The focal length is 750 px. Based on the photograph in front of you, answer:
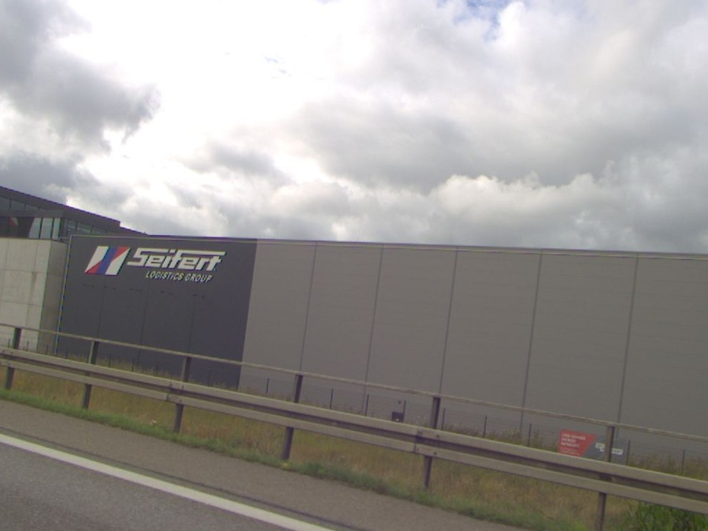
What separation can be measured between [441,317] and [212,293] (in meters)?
26.5

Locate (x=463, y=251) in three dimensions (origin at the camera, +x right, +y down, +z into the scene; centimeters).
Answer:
(938, -111, 6472)

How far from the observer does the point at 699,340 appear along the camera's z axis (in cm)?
5391

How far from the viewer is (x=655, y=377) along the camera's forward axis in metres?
55.0

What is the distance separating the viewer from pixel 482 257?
63703mm

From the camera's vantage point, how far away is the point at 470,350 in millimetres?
62892

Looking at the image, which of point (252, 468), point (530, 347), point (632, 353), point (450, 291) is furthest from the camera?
point (450, 291)

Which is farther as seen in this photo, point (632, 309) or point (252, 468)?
point (632, 309)

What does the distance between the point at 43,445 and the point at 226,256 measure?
71.5 metres

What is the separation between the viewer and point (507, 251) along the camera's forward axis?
62663mm

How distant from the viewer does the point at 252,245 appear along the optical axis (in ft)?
254

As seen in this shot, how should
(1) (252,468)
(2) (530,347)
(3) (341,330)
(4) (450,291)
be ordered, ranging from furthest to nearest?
(3) (341,330)
(4) (450,291)
(2) (530,347)
(1) (252,468)

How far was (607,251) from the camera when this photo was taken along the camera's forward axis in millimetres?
58401

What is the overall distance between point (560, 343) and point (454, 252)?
12.0 meters

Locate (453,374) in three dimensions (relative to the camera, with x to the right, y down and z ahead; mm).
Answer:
(8408, 8901, 63221)

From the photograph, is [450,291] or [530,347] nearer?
[530,347]

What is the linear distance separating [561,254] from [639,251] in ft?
19.1

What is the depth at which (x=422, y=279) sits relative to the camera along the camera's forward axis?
217ft

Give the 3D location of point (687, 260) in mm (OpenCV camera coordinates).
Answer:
(24157, -332, 55368)

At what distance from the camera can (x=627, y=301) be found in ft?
187

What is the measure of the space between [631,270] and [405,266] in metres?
19.1

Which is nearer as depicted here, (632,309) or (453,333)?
(632,309)

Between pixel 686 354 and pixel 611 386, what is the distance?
567cm
